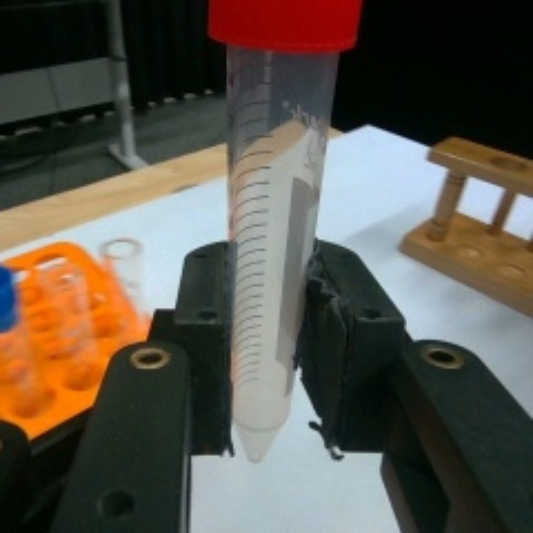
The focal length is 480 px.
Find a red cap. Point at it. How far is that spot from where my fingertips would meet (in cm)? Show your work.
Where the fingertips would meet: pixel (263, 299), depth ≈ 11.4 cm
Red cap: pixel (269, 25), depth ≈ 6.0 cm
Ahead = object depth - fingertip depth = 6.0 - 11.4 = -5.4 cm
Right of the fingertips ≈ -0.4 cm
Down from the fingertips ≈ -3.7 cm
Total distance = √(ahead² + right² + down²) = √((-5.4)² + (-0.4)² + (-3.7)²) = 6.6 cm
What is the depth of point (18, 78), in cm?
157.4
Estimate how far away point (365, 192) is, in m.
0.450
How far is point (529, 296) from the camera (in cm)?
31.1
